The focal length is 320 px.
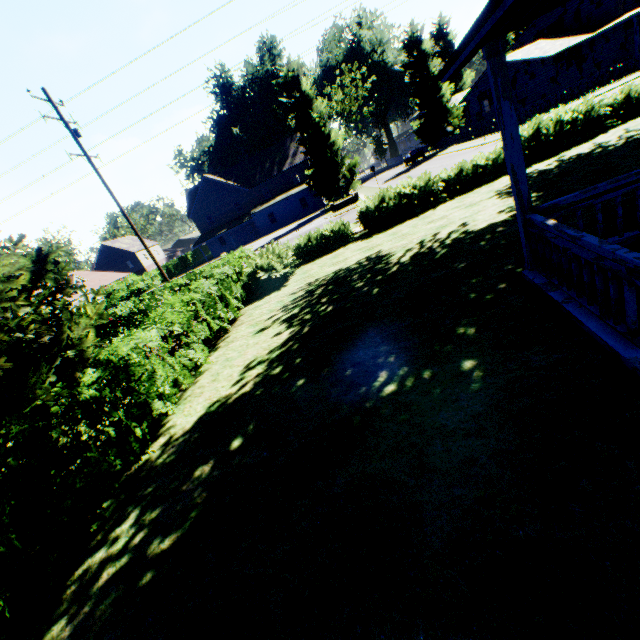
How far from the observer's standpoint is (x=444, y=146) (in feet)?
152

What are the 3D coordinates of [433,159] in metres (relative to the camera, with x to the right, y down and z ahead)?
(13.60, -19.23, 38.34)

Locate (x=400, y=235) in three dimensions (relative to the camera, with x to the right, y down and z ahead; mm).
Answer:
(3131, -3286, 12445)

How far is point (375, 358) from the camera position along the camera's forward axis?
5.54 metres

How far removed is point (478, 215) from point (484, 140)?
83.0 feet

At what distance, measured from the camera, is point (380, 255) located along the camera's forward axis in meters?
11.2

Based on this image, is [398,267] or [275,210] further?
[275,210]

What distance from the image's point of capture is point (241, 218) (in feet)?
159

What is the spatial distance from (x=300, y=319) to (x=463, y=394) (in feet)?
18.1

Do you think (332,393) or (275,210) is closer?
(332,393)

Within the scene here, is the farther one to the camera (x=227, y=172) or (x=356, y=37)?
(x=356, y=37)

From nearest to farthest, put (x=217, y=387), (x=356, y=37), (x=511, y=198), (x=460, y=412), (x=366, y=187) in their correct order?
(x=460, y=412)
(x=217, y=387)
(x=511, y=198)
(x=366, y=187)
(x=356, y=37)

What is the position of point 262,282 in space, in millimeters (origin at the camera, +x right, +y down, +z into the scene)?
(-2419, -1577, 13461)

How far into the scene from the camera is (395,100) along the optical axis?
2633 inches

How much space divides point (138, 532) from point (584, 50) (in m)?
52.1

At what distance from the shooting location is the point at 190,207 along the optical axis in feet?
169

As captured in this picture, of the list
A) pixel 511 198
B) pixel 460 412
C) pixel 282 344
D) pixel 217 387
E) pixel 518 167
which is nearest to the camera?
pixel 460 412

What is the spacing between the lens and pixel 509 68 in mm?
35156

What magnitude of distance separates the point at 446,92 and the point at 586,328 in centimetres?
5191

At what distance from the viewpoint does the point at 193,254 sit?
2539 inches

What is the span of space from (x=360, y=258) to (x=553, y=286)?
7.62m

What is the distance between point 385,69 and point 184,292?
3169 inches

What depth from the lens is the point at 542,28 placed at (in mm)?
39156
